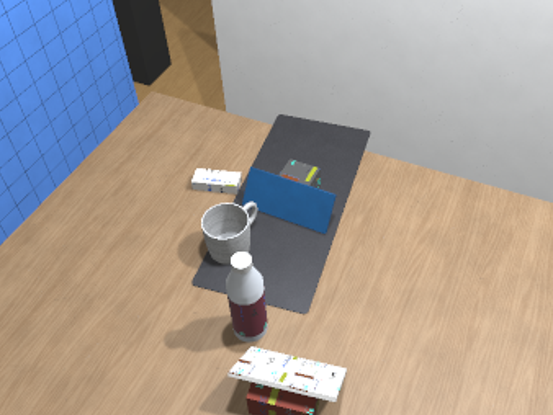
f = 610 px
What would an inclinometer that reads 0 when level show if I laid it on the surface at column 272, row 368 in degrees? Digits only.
42
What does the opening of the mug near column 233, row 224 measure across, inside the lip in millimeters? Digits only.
77
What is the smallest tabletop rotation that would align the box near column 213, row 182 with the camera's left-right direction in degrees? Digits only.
11
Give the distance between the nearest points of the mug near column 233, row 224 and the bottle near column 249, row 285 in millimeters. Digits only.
99
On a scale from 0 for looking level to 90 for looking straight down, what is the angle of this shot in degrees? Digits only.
48
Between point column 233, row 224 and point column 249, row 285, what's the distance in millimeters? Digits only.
250
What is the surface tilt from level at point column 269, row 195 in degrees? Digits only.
55
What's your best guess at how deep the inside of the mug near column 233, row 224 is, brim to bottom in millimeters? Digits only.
73
